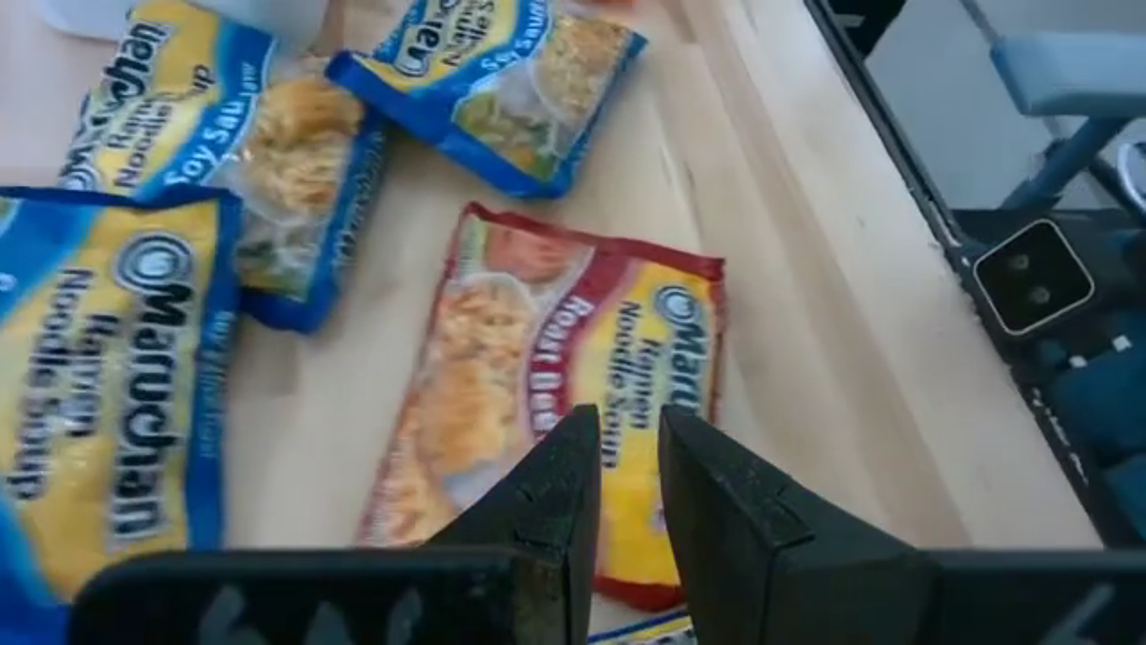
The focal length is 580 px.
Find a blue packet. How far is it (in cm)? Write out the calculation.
Position in the image: (208, 113)
Opposite edges: (92, 90), (361, 225)
Size in pixels = √((361 − 92)² + (225 − 90)²) = 301 px
Real size ≈ 12.0 cm
Distance from the camera = focal length × real size / size in pixels = 580 × 12.0 / 301 = 23.1 cm
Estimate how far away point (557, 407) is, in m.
0.19
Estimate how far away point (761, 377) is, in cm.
24.9
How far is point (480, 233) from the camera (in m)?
0.24
